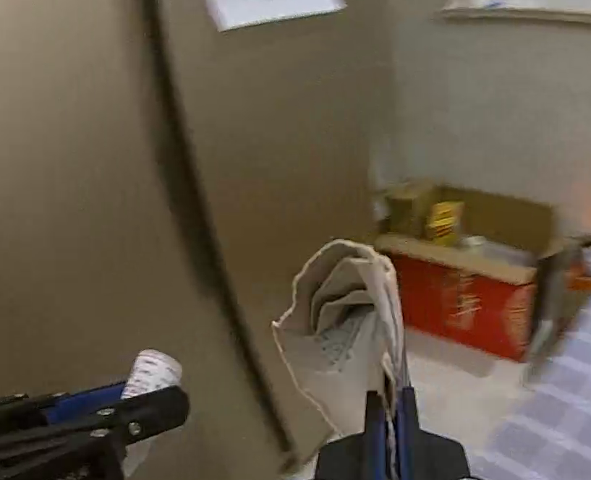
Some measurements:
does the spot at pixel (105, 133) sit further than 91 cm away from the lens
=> No
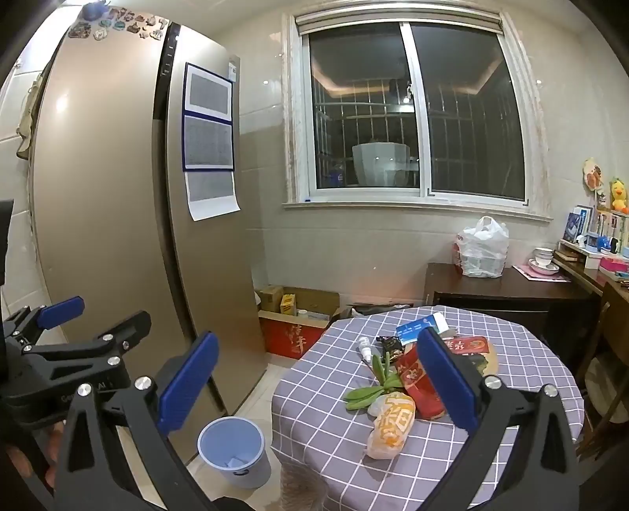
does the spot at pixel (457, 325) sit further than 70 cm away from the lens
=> No
